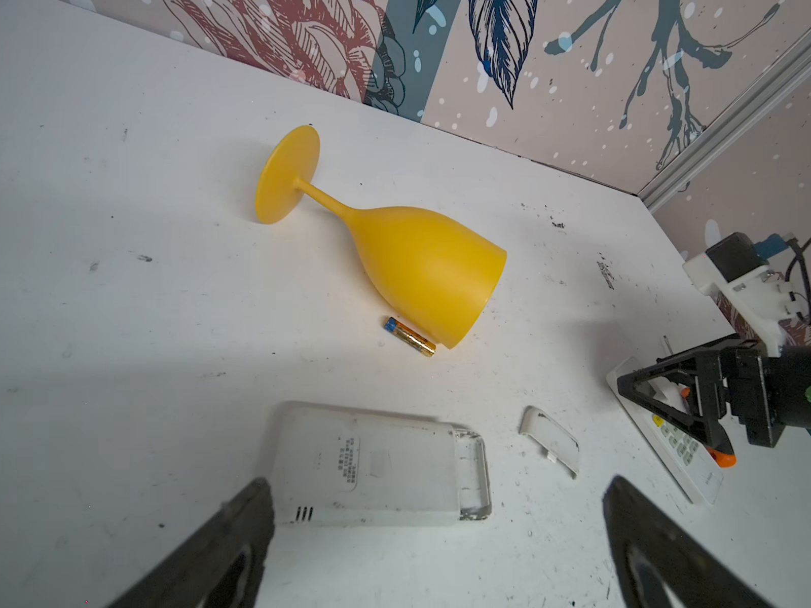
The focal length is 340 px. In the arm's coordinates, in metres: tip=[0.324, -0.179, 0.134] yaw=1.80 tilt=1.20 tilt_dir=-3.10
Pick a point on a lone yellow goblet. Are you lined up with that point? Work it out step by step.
Lone yellow goblet: pixel (415, 263)
Going straight down, the gripper lands at: (330, 546)
Offset right in the picture ~ 0.015 m
Offset up in the picture ~ 0.137 m
Picture right, in the arm's axes = (cos(yaw), sin(yaw)) = (cos(1.80), sin(1.80)) = (-0.227, 0.974)
Picture up, in the arm's axes = (-sin(yaw), cos(yaw)) = (-0.974, -0.227)
Move = offset right * picture right + offset up * picture up = 0.015 * (-0.227, 0.974) + 0.137 * (-0.974, -0.227) = (-0.137, -0.016) m
Goal = tip + move = (0.324, -0.179) + (-0.137, -0.016) = (0.187, -0.195) m
Distance to move = sqrt((-0.137)**2 + (-0.016)**2) = 0.138 m
Lined up (within 0.02 m)? 0.138 >= 0.02, so no
